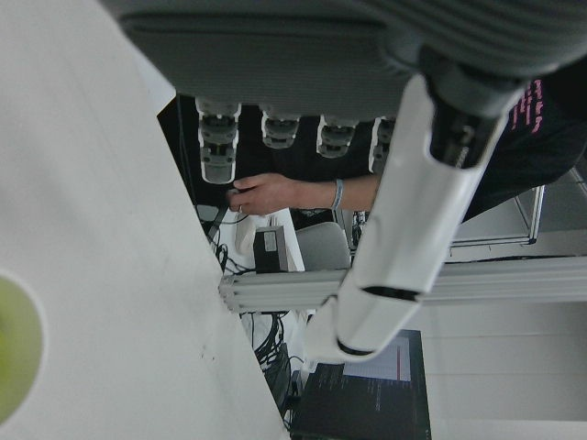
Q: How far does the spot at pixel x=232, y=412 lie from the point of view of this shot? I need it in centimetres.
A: 75 cm
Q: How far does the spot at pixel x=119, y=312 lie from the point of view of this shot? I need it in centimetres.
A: 49 cm
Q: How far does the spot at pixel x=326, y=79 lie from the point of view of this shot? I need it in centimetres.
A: 9 cm
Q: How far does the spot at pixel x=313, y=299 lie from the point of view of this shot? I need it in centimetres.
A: 70 cm
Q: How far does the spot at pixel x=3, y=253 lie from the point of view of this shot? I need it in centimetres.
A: 35 cm
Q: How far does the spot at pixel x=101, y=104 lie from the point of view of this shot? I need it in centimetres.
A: 48 cm
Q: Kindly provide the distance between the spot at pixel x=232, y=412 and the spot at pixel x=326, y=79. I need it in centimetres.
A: 77 cm
